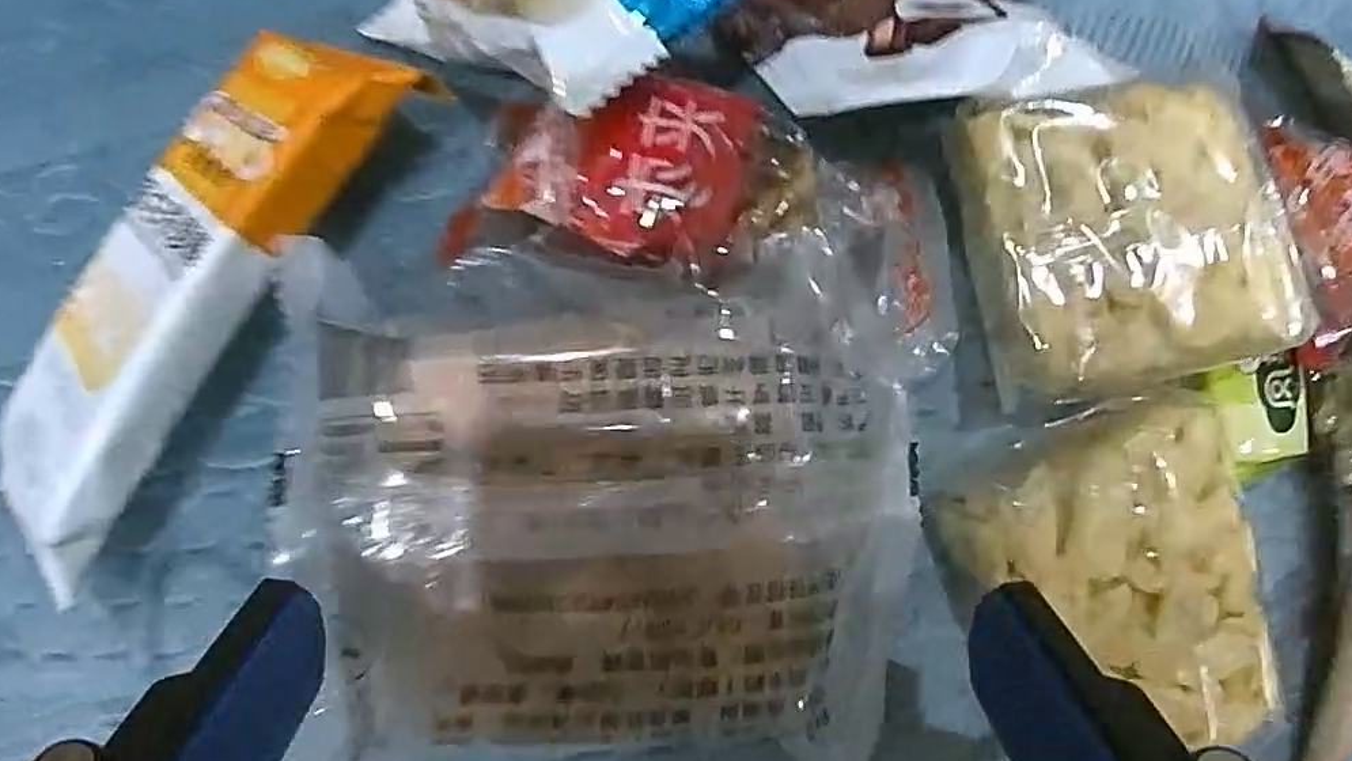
> If someone looked at this image through the back of the sheet, on which side of the red snack packet at (646, 178) would they see the orange-and-white pack, left or right?
right
> If the orange-and-white pack were spun around to face directly away from the red snack packet at (646, 178), which side of the picture would it be facing, left or right?
left
